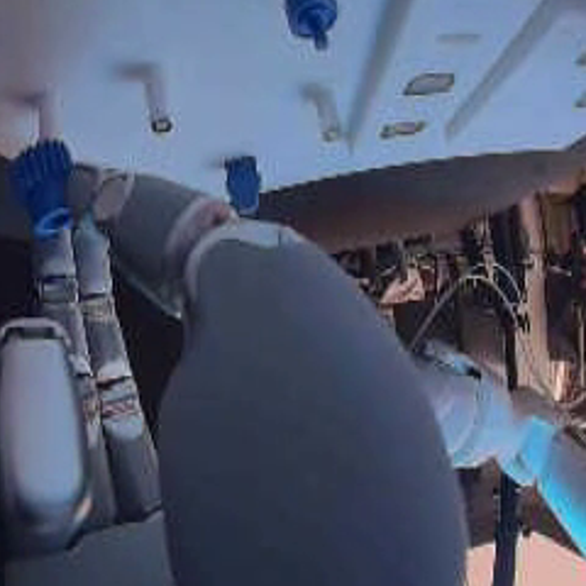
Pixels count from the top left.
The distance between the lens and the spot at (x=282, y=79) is 0.126 metres.
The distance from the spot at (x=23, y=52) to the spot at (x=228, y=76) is 0.073 metres.
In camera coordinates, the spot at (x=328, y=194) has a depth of 0.284 metres.
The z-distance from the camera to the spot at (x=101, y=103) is 0.102 metres.
